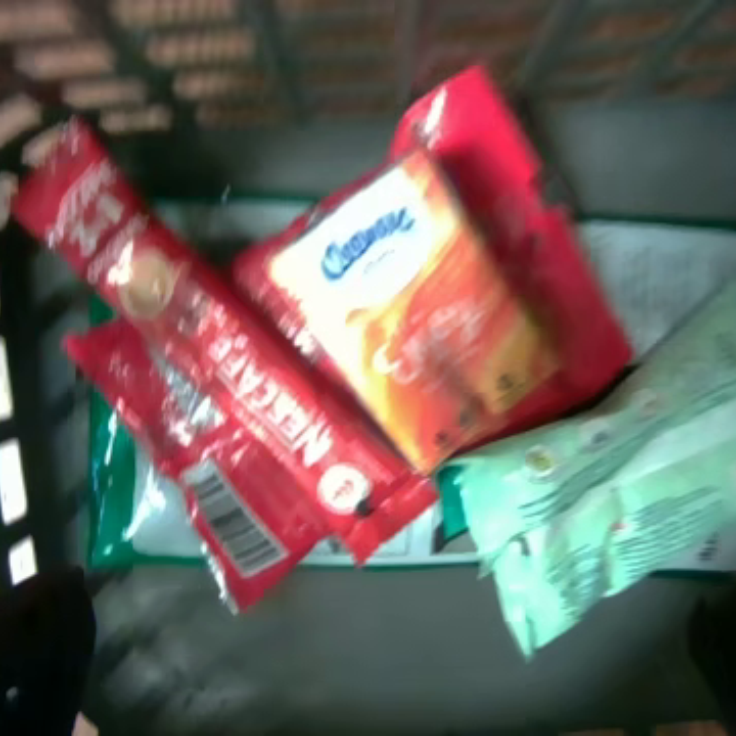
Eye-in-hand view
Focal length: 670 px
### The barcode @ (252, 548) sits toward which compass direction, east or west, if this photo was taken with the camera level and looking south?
East.

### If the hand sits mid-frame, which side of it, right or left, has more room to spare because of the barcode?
Right.

